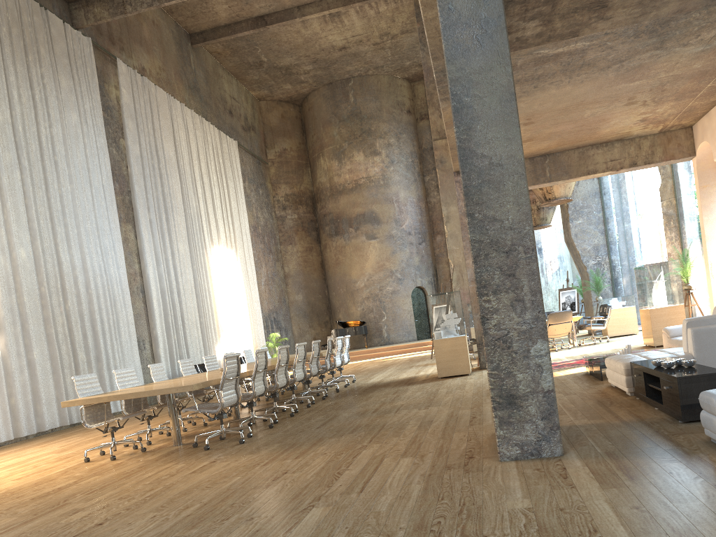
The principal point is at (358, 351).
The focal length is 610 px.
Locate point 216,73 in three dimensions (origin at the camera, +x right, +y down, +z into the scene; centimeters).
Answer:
(-510, -1004, 2215)

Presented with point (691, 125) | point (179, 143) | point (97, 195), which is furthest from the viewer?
point (179, 143)

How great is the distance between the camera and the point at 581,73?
7.62m

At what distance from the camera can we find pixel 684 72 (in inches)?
320

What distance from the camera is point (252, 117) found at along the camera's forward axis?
25452 mm

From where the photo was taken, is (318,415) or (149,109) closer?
(318,415)

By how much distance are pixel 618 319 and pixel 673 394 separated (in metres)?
11.5

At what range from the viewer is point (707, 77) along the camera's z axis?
845 cm

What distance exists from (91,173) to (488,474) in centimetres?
1267

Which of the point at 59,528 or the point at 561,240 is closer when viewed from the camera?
the point at 59,528

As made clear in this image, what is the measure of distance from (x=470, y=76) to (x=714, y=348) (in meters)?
3.90

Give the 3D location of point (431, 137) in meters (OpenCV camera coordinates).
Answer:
(3.20, -9.39, 26.93)

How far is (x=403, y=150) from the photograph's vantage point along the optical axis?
26.1 meters

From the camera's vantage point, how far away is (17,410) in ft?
34.6

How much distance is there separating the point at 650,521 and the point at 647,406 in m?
3.14

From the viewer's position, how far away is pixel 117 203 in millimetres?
14764

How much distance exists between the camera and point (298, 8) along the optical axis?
19485 millimetres

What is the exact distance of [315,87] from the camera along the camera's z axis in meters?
26.0

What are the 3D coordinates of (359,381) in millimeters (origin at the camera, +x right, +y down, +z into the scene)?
(23, 646, 13312)

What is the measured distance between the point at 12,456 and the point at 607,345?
11.5 metres

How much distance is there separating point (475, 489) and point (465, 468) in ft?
1.91

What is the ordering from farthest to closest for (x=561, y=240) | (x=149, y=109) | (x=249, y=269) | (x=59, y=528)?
1. (x=561, y=240)
2. (x=249, y=269)
3. (x=149, y=109)
4. (x=59, y=528)

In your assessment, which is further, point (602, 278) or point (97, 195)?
point (602, 278)
